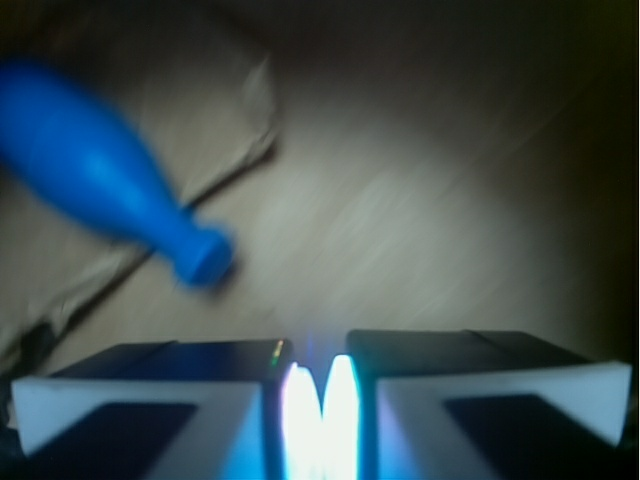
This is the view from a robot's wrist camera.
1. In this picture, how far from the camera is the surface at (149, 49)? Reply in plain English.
From the lens, the surface at (149, 49) is about 0.123 m away.
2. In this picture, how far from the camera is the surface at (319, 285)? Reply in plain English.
From the lens, the surface at (319, 285) is about 0.103 m away.
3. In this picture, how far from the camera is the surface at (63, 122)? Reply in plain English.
From the lens, the surface at (63, 122) is about 0.090 m away.
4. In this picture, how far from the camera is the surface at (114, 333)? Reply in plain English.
From the lens, the surface at (114, 333) is about 0.107 m away.
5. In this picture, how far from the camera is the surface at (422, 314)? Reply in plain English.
From the lens, the surface at (422, 314) is about 0.097 m away.
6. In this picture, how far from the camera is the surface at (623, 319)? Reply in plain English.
From the lens, the surface at (623, 319) is about 0.085 m away.
